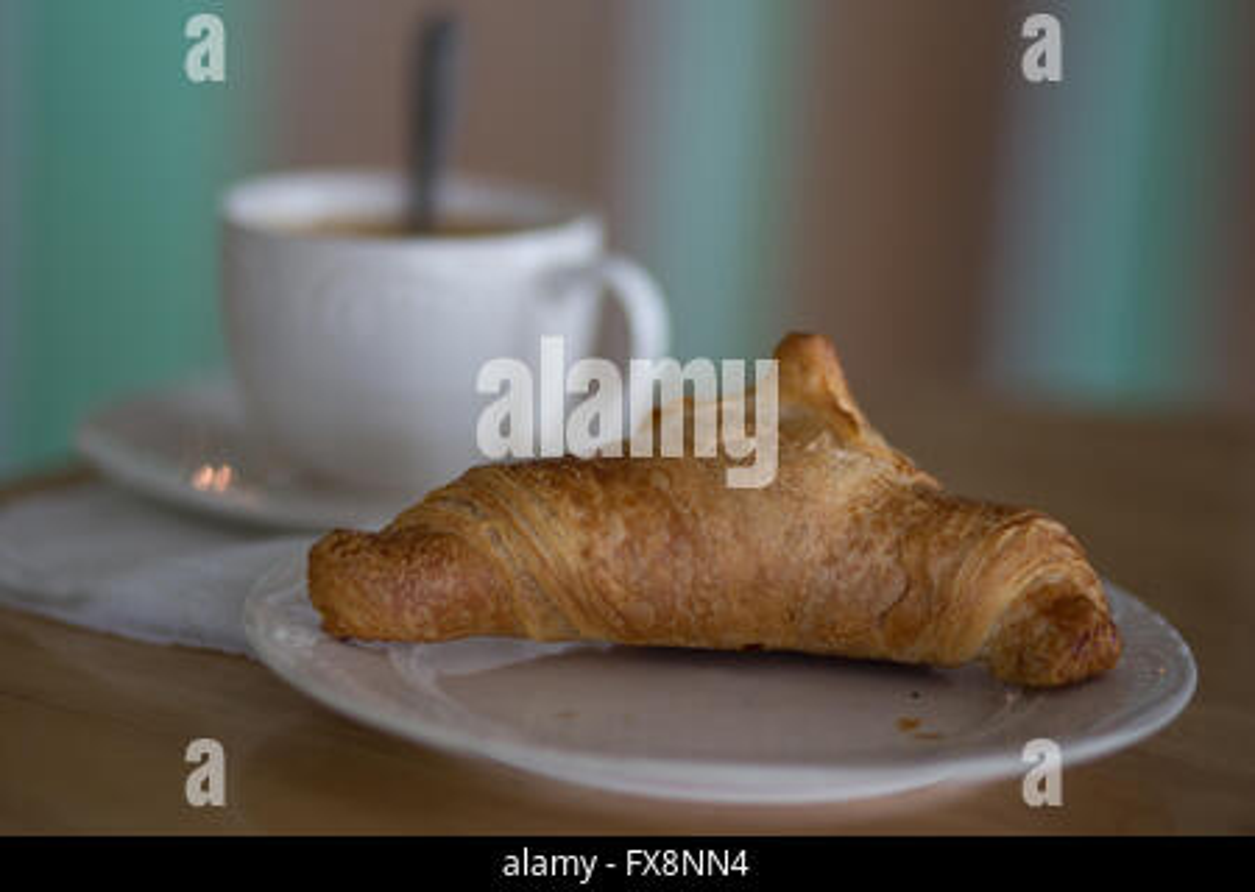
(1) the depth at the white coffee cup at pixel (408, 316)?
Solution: Approx. 63 centimeters.
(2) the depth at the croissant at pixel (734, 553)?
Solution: Approx. 50 centimeters.
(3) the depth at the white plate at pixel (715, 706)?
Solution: Approx. 49 centimeters.
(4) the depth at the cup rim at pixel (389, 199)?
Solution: Approx. 72 centimeters.
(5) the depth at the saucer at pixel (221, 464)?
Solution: Approx. 64 centimeters.
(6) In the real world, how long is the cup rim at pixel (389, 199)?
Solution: Approx. 10 centimeters.
